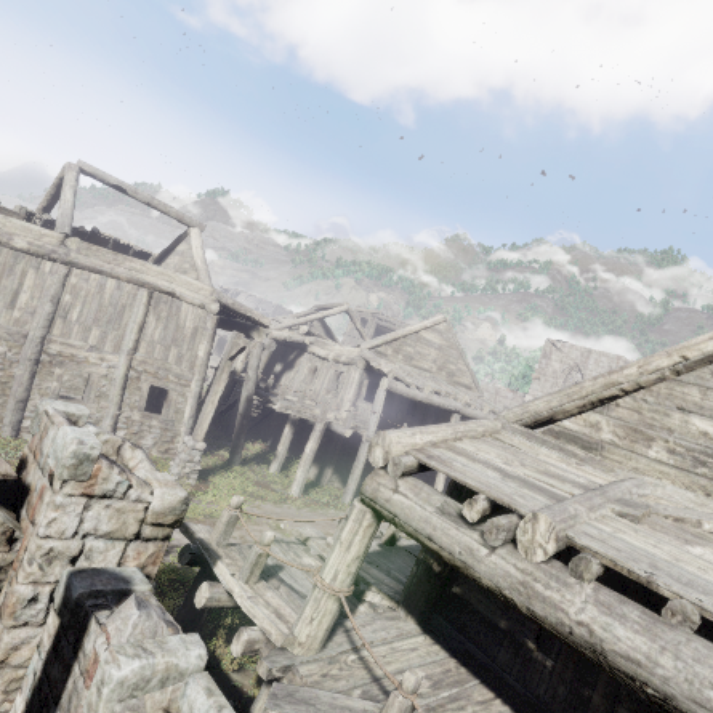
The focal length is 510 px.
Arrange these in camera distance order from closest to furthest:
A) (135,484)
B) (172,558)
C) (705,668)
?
(705,668) < (135,484) < (172,558)

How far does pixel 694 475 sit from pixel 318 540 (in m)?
6.33

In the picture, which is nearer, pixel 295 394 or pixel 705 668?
pixel 705 668

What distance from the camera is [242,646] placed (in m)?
6.43

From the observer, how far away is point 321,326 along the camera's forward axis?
124 feet

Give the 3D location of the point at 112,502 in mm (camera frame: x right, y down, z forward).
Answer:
(-2484, 1484, 5698)

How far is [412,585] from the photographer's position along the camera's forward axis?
303 inches

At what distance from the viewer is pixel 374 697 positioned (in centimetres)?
593

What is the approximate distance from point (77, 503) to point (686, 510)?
6335 millimetres

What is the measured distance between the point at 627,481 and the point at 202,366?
15142mm

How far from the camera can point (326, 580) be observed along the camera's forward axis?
6.34m

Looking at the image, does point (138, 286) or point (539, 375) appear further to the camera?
point (539, 375)

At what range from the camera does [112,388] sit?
16.8m

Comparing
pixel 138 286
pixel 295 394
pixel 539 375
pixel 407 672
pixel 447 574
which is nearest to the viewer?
pixel 407 672

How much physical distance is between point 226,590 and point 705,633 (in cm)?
805

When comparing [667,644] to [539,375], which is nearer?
[667,644]

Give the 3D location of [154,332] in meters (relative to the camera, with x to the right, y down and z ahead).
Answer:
(-6.50, -0.85, 17.43)

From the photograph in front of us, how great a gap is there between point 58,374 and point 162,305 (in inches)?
140

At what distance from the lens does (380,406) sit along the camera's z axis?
68.5 ft

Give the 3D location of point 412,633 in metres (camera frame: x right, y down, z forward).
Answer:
(0.83, 3.83, 7.42)

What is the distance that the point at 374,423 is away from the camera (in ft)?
68.0

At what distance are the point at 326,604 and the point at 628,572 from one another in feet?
11.5

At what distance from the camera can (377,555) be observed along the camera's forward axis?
9914mm
